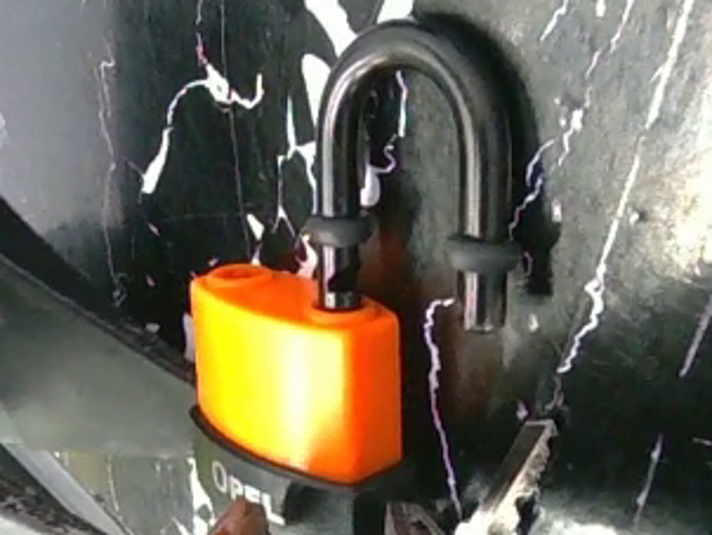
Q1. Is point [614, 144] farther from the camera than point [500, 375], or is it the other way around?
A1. Point [500, 375] lies farther out.

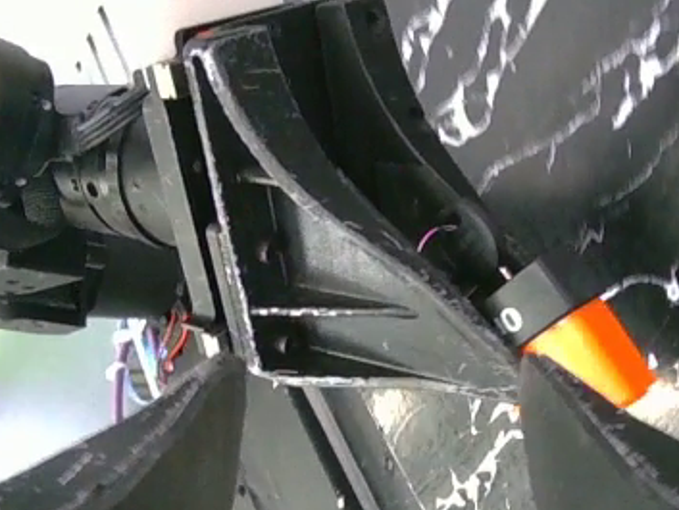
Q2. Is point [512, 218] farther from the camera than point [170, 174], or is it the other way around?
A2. Point [512, 218] lies farther out.

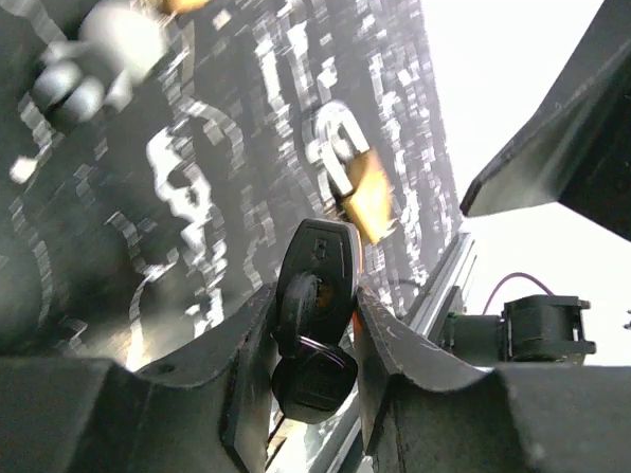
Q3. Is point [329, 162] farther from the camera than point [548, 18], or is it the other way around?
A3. Point [548, 18] lies farther out.

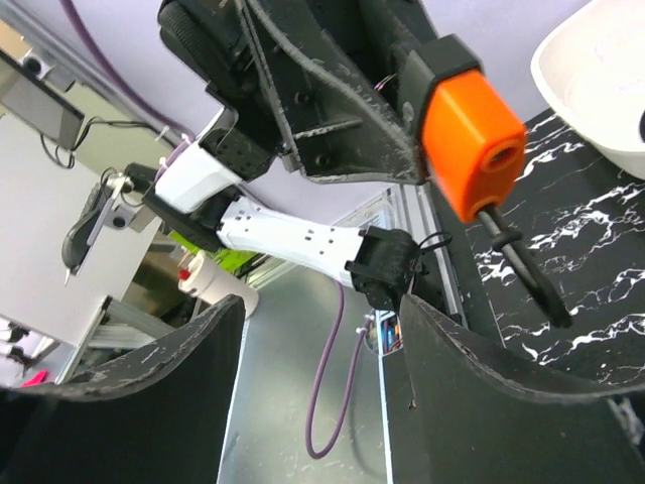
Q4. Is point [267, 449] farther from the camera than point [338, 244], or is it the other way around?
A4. Point [267, 449] lies farther out.

